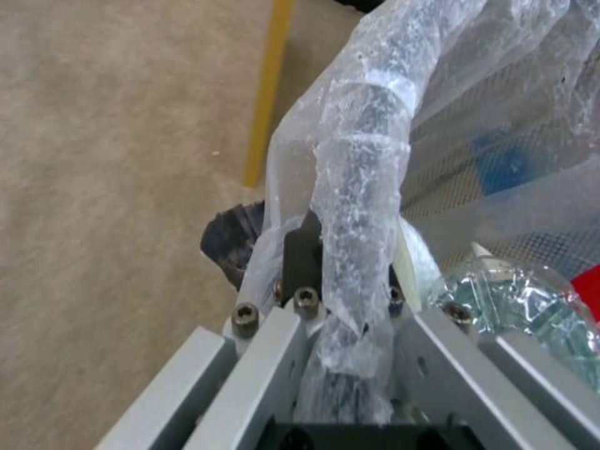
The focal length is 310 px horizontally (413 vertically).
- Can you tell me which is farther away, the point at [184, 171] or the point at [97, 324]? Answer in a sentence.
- The point at [184, 171] is more distant.
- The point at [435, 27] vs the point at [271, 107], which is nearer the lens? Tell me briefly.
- The point at [435, 27].
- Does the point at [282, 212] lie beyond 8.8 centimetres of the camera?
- Yes.
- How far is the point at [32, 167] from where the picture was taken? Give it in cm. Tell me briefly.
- 43.8 centimetres or so.
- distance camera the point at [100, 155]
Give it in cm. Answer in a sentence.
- It's 47.7 centimetres away.
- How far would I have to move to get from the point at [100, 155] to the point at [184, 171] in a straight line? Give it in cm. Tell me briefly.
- Looks like 12.7 centimetres.
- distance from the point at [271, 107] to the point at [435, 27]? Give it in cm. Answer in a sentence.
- The distance is about 36.6 centimetres.
